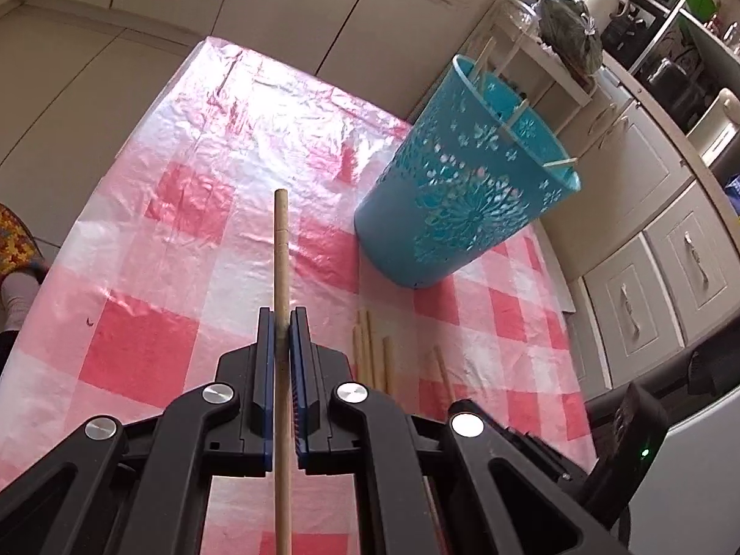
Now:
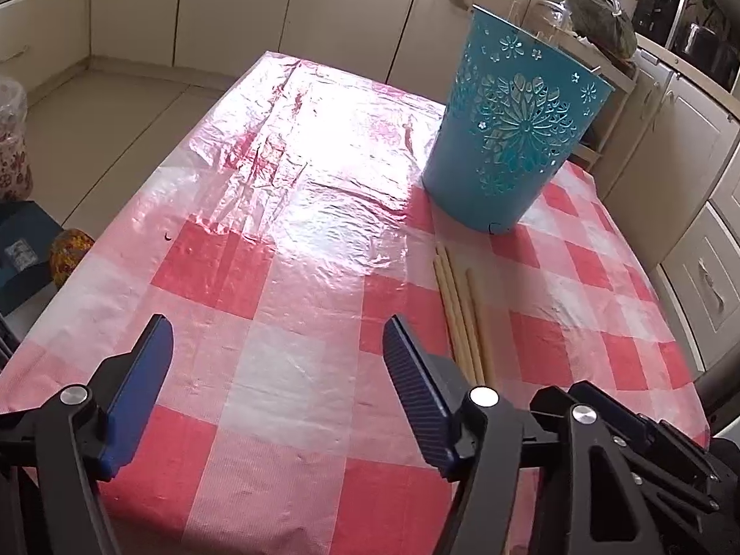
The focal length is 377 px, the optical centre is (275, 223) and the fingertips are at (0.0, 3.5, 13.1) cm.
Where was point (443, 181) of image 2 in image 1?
[377, 236]
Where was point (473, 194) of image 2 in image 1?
[406, 257]
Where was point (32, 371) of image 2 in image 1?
out of view
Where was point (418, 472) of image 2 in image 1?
[319, 537]
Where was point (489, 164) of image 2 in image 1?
[427, 238]
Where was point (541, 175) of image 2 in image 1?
[478, 252]
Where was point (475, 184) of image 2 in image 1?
[409, 251]
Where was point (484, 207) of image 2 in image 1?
[415, 269]
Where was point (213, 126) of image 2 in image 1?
[137, 157]
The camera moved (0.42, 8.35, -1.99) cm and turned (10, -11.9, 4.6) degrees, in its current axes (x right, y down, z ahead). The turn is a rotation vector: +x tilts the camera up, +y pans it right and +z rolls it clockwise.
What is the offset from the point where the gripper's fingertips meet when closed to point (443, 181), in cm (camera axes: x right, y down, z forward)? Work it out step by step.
In image 1: (377, 236)
Lens distortion: small
Corrected for the turn = (377, 236) rotated by (-10, 11.9, -4.6) degrees = (474, 295)
Parallax in y = 295 - 181 = 114 px
Pixels from centre = 295 - 223 = 72 px
Depth = (focal length × move down - pixels from centre × move ahead) / parallax = (377 × 8.35 - 72 × (-1.99)) / 114 = (3147.95 - (-143.28)) / 114 = 3291.23 / 114 = 28.9 cm
Right of the camera ≈ 14.0 cm
Down from the camera ≈ -3.5 cm
From the fingertips = (right, down, depth) - fingertips = (14.0, -3.5, 28.9) - (0.0, 3.5, 13.1) = (14.0, -7.0, 15.8) cm
Would the fingertips close on that exact spot? no
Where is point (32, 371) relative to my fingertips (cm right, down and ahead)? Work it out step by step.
In image 1: out of view, so can't triangulate
Depth by eye ≈ 12.7 cm
Right of the camera ≈ -10.3 cm
Down from the camera ≈ 6.3 cm
From the fingertips = (right, down, depth) - fingertips = (-10.3, 6.3, 12.7) - (0.0, 3.5, 13.1) = (-10.3, 2.8, -0.4) cm
Would the fingertips close on that exact spot? no
